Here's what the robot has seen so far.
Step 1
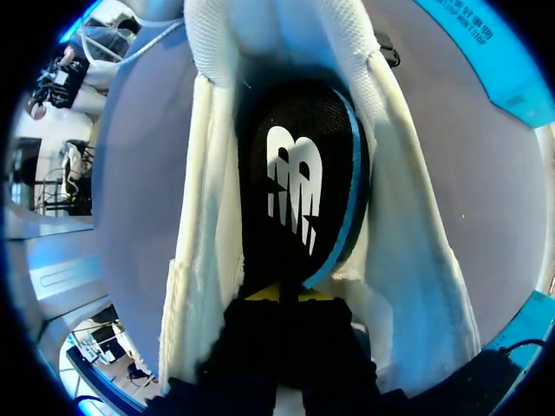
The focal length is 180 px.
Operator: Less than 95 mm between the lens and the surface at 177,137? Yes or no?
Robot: No
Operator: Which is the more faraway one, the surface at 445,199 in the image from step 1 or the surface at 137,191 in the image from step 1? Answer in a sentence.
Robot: I think the surface at 137,191 in the image from step 1.
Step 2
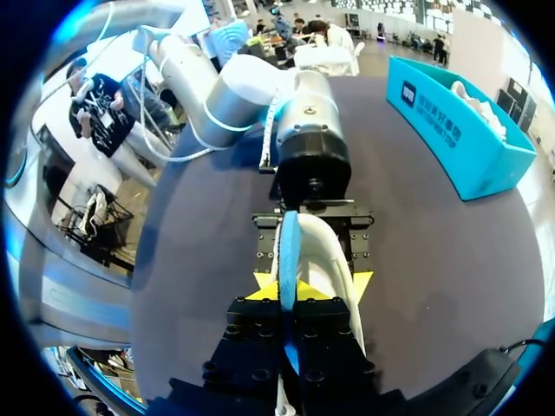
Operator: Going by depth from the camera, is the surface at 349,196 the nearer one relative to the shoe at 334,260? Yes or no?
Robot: No
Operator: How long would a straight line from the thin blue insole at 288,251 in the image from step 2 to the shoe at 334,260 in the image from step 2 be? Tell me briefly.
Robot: Roughly 45 mm.
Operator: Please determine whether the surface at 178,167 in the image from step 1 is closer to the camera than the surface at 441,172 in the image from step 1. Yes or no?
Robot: No
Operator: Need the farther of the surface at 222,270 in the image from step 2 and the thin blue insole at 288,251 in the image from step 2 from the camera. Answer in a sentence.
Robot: My answer is the surface at 222,270 in the image from step 2.
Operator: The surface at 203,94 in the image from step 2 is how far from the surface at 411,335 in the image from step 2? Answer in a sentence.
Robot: That's roughly 458 mm.
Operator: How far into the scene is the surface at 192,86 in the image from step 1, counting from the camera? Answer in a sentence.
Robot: It's about 136 mm away.
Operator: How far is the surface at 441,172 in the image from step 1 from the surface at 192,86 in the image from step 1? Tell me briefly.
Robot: Roughly 251 mm in a straight line.
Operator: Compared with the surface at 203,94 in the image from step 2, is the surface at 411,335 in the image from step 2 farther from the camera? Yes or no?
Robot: No
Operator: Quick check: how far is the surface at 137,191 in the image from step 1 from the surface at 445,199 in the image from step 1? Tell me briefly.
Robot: Roughly 303 mm.
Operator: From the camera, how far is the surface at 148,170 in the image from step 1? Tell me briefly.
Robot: Roughly 145 mm.
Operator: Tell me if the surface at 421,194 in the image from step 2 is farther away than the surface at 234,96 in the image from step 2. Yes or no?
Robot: Yes
